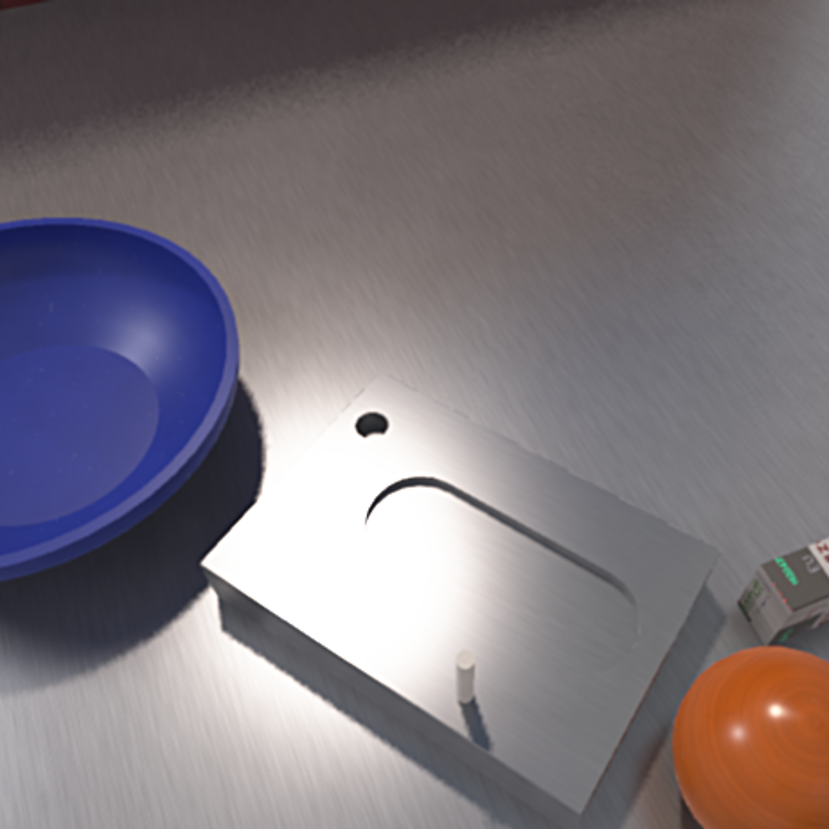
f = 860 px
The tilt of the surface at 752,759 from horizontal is 37 degrees.
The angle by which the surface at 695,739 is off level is 66 degrees.
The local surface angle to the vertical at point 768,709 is 67 degrees.
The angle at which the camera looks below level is 53 degrees.
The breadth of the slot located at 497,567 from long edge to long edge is 0.04 metres.
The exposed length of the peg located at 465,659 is 0.03 metres.
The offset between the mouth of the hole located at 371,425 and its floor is 0.01 metres.
